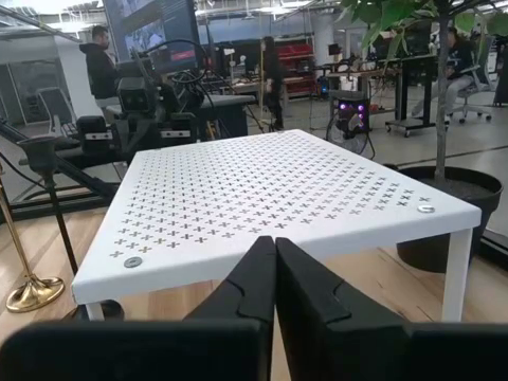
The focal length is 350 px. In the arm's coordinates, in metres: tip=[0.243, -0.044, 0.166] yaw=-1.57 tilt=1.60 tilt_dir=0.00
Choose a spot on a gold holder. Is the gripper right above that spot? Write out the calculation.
Gold holder: at (40, 291)
Going straight down, the gripper lands at: (284, 339)
Error right in the image ≈ -0.285 m
Error up in the image ≈ 0.266 m
Image right, in the arm's axes = (cos(yaw), sin(yaw)) = (cos(-1.57), sin(-1.57)) = (0.001, -1.000)
Image up, in the arm's axes = (-sin(yaw), cos(yaw)) = (1.000, 0.001)
Move = error right × image right + error up × image up = -0.285 × (0.001, -1.000) + 0.266 × (1.000, 0.001) = (0.266, 0.285) m
Target = tip + move = (0.243, -0.044) + (0.266, 0.285) = (0.509, 0.241) m
Distance to move = √(0.266² + 0.285²) = 0.390 m
Lined up (within 0.02 m)? 0.390 ≥ 0.02, so no
